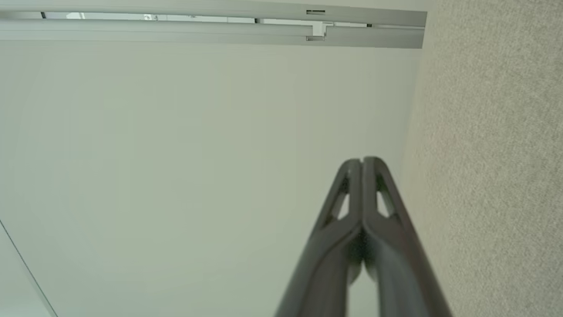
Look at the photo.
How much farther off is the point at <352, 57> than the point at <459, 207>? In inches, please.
about 15.3 inches

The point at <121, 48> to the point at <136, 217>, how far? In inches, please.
about 15.1 inches

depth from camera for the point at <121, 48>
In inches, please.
about 28.4 inches

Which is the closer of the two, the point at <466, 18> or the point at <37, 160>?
the point at <466, 18>

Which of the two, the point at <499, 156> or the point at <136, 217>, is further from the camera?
the point at <136, 217>

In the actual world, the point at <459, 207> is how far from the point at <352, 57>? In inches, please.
about 17.9 inches

